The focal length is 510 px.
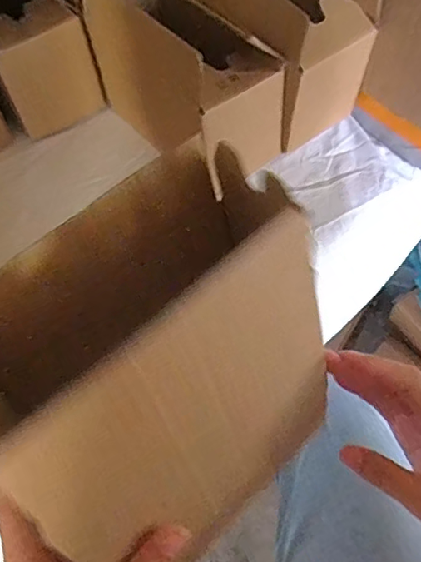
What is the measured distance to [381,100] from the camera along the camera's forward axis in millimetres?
508

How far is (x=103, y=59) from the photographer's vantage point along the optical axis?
522mm

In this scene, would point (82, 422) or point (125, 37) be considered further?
point (125, 37)

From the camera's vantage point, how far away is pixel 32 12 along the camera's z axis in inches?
19.20

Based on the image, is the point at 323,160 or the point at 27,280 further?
the point at 323,160

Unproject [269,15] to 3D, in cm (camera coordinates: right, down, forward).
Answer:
(5.0, -22.2, 42.6)

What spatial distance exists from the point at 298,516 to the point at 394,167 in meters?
0.377

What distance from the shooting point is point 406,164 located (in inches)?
21.67

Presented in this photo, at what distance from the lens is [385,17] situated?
450mm

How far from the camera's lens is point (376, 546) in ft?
1.517

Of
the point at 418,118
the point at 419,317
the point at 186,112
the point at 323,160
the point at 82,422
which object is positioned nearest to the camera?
the point at 82,422

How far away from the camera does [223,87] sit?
1.417 feet

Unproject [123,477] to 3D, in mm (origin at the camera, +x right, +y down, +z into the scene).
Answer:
(-43, 97, 255)

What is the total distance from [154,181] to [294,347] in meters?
0.129

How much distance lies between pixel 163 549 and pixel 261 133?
1.528ft

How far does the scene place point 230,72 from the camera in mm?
440

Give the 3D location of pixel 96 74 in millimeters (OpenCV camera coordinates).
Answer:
(-120, -217, 539)

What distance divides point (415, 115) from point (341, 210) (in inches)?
4.45

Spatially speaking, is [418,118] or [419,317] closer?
[418,118]

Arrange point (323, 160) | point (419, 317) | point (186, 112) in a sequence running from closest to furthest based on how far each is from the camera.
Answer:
point (186, 112) < point (323, 160) < point (419, 317)

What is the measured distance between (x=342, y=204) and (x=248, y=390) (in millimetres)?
283

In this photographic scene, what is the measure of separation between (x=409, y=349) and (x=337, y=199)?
0.612 meters

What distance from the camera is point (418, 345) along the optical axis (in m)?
0.998
